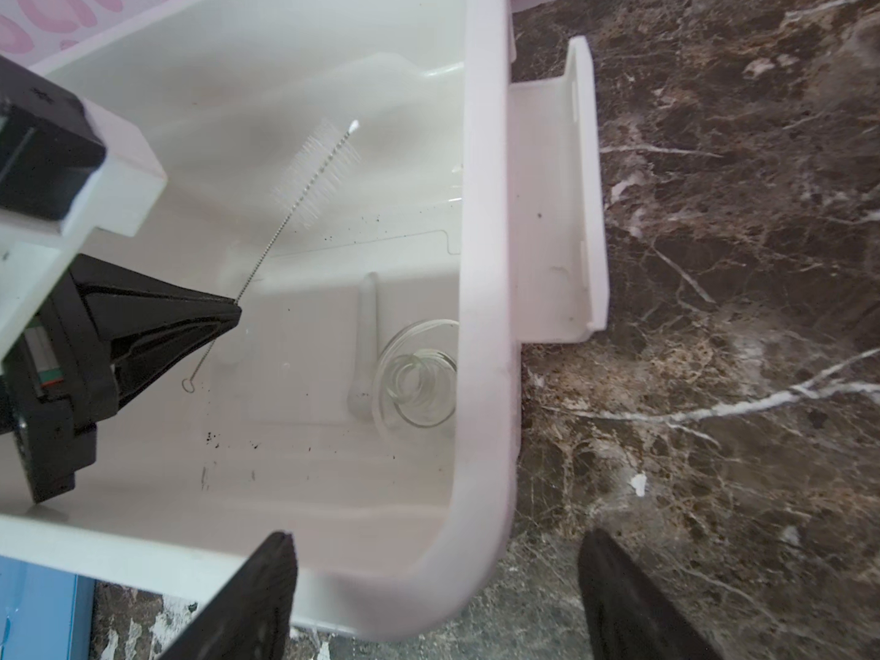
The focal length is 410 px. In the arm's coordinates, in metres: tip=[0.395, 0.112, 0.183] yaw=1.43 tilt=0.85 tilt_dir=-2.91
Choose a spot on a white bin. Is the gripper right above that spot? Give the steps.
White bin: at (336, 34)
Where the gripper would land: (428, 554)
Offset right in the image ≈ -0.060 m
Offset up in the image ≈ 0.206 m
Image right, in the arm's axes = (cos(yaw), sin(yaw)) = (cos(1.43), sin(1.43)) = (0.140, 0.990)
Image up, in the arm's axes = (-sin(yaw), cos(yaw)) = (-0.990, 0.140)
Move = offset right * image right + offset up * image up = -0.060 * (0.140, 0.990) + 0.206 * (-0.990, 0.140) = (-0.212, -0.031) m
New position = tip + move = (0.395, 0.112) + (-0.212, -0.031) = (0.183, 0.081) m
Distance to move = sqrt((-0.212)^2 + (-0.031)^2) = 0.214 m
Lined up (within 0.02 m)? 0.214 >= 0.02, so no
